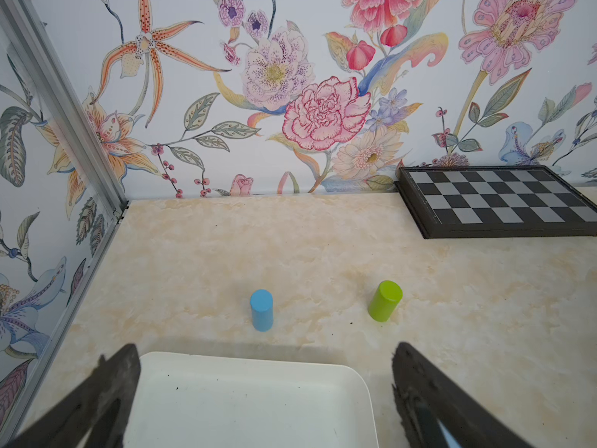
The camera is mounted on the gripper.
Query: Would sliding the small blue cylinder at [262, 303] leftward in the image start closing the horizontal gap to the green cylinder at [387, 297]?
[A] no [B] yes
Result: [A]
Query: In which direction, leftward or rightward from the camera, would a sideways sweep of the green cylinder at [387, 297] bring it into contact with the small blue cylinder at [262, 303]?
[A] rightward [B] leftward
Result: [B]
